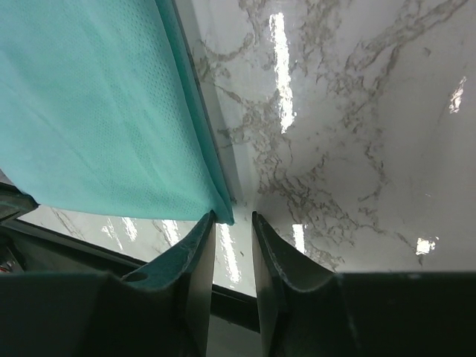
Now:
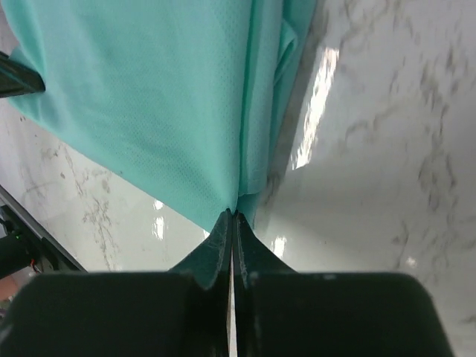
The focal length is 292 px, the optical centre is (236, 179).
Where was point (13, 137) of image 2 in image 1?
out of view
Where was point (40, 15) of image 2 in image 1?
out of view
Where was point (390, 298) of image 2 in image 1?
on the gripper
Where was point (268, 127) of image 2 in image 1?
moved
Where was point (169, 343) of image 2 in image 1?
on the gripper
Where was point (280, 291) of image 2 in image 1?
on the gripper
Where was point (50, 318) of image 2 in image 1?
on the gripper
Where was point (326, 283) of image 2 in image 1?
on the gripper
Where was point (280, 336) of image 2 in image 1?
on the gripper
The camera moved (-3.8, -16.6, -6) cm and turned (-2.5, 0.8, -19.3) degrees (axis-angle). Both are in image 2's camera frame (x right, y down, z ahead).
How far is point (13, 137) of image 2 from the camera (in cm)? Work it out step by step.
Same point in image 1: out of view, so can't triangulate
Depth by eye ≈ 38.2 cm
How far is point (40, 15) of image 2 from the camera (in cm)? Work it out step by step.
Same point in image 1: out of view, so can't triangulate
Depth by eye ≈ 20.9 cm
